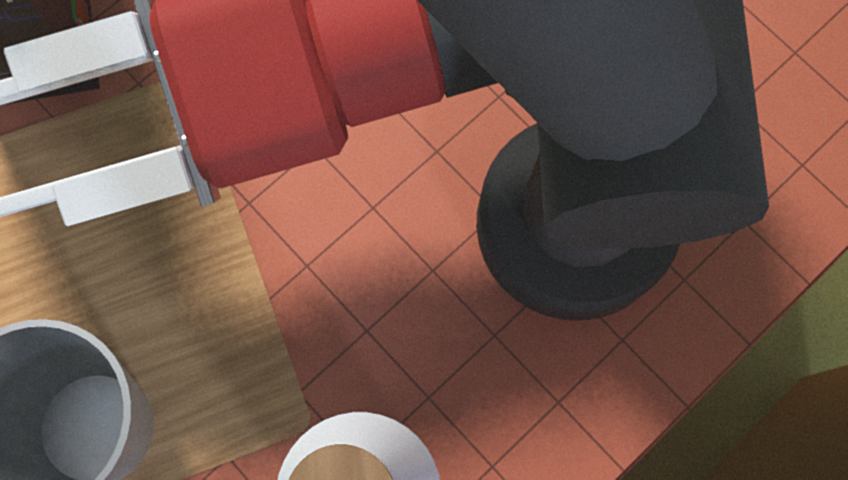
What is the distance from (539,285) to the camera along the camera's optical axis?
0.474 meters

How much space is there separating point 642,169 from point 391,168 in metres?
0.229

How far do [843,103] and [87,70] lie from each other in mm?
397

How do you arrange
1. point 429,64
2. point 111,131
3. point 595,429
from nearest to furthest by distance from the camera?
point 429,64 < point 595,429 < point 111,131

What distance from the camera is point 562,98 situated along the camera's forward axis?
26.5 cm

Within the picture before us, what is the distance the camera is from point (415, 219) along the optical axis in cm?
51.7

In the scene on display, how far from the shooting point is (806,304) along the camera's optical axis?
4.436 ft

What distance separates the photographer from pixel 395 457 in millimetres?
322

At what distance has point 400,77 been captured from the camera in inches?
14.81

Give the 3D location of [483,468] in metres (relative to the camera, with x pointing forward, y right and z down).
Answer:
(0.486, 0.030, 0.115)

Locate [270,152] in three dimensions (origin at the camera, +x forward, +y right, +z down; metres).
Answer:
(0.380, -0.060, -0.034)

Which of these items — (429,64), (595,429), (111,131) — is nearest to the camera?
(429,64)

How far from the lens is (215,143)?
377mm

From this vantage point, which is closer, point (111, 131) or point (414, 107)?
point (414, 107)

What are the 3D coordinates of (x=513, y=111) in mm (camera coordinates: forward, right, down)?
(533, 49, -71)

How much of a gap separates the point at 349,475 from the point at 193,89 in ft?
0.589

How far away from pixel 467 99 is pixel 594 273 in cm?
12.6

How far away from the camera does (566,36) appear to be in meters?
0.230

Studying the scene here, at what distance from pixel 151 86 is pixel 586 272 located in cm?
25.8

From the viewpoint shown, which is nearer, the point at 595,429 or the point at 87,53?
the point at 87,53

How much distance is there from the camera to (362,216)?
51.8 centimetres
